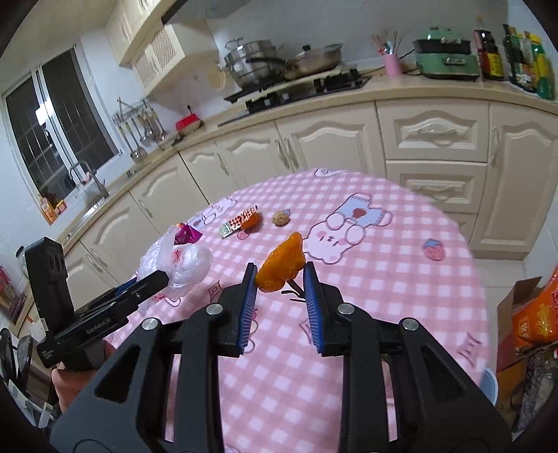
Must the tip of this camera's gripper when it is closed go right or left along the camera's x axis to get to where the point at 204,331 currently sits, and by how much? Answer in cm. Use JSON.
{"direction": "left", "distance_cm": 2.8}

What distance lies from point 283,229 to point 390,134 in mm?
550

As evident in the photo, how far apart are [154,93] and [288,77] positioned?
4.750 feet

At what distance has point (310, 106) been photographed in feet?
2.273

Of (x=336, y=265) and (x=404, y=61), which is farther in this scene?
(x=404, y=61)

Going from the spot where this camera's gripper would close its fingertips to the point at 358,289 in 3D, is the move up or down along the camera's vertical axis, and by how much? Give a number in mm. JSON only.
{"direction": "down", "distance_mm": 38}

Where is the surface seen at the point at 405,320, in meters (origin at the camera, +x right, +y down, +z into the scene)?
(0.049, 0.042, 0.067)

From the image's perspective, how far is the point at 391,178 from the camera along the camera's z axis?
0.719 metres

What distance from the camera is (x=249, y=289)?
100 millimetres

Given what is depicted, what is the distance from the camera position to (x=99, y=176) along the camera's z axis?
1253 mm

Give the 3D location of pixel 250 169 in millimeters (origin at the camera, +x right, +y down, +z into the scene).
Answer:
(-149, -230, 1060)

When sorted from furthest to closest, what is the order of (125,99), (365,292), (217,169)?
(125,99), (217,169), (365,292)

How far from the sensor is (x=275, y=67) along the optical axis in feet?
3.084

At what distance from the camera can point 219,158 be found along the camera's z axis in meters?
1.119

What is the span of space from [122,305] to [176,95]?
7.114ft

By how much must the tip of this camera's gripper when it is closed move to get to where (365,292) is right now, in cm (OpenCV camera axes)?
(8.3, 4.0, 6.2)

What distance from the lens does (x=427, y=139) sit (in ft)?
1.808

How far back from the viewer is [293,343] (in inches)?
6.95

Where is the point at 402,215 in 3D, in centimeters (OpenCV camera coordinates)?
(15.7, 0.0, 24.7)

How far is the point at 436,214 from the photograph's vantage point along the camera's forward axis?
223 millimetres

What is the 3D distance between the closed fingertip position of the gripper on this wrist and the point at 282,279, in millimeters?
10

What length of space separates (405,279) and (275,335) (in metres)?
0.140

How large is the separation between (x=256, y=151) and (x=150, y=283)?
87.8 centimetres

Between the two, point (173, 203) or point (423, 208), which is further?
point (173, 203)

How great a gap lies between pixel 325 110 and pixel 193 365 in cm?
77.3

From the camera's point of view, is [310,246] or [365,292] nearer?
[365,292]

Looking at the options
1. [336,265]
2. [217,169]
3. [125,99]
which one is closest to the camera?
[336,265]
